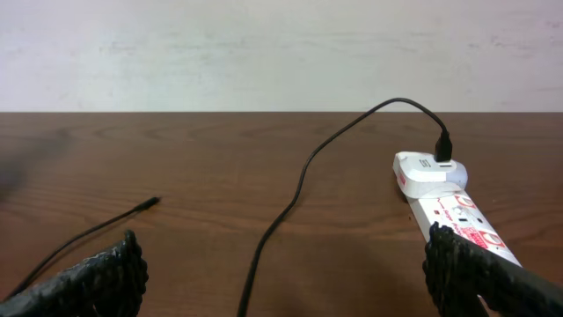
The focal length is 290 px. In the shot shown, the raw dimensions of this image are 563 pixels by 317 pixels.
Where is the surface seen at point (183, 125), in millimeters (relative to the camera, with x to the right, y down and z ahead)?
(-195, -65, 584)

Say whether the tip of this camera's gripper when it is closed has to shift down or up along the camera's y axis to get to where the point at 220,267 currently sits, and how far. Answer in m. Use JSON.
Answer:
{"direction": "down", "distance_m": 0.077}

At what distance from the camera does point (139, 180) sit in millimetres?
424

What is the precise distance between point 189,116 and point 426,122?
1.572 ft

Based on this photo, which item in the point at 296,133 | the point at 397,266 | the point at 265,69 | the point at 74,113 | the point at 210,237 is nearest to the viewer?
the point at 397,266

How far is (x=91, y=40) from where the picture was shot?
573 mm

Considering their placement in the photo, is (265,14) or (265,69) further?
(265,69)

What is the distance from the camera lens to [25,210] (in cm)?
37.8

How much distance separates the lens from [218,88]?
23.54 inches

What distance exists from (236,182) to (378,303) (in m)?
0.238

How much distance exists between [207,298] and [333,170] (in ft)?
0.810

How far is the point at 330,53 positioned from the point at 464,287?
523 mm

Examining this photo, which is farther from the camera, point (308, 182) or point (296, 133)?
point (296, 133)

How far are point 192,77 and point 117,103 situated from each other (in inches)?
7.77

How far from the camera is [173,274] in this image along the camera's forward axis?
283mm

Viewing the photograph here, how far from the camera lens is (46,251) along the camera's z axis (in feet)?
1.039

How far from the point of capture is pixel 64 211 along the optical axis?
1.227 feet

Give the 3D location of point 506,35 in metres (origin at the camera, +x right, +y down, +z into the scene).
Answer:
(0.402, -0.215, 0.499)

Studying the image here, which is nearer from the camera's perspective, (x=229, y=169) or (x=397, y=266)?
(x=397, y=266)

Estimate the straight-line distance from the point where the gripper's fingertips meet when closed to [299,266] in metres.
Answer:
0.204

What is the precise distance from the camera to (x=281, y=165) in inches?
17.42

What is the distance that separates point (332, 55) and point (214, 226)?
38.5 centimetres

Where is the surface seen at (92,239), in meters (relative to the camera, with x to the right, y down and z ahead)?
(-0.216, 0.096, 0.328)

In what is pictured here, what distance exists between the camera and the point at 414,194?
0.323 metres

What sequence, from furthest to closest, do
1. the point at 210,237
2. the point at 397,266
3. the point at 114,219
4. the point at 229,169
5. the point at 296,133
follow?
the point at 296,133 > the point at 229,169 > the point at 114,219 > the point at 210,237 > the point at 397,266

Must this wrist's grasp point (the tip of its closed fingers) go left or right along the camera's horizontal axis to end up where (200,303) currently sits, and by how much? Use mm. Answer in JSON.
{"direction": "left", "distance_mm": 71}

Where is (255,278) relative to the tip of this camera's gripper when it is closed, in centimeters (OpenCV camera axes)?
(-2.2, 8.2, 18.0)
